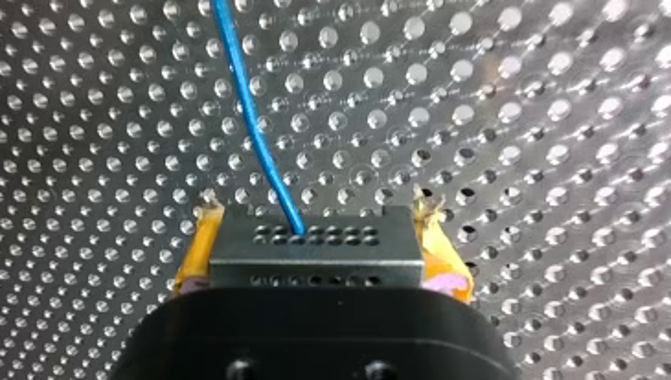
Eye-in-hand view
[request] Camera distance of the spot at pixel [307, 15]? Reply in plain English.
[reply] Close to 264 millimetres.
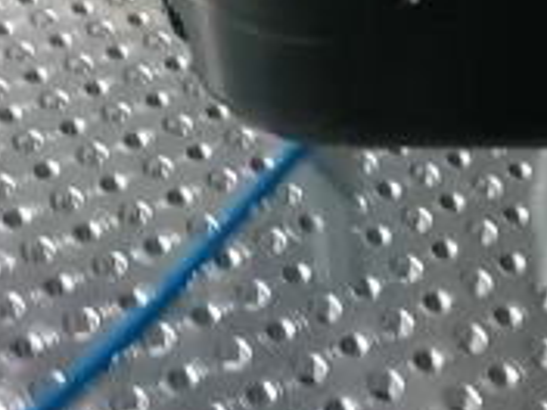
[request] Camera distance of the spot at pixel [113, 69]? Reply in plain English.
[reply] Close to 327 millimetres.
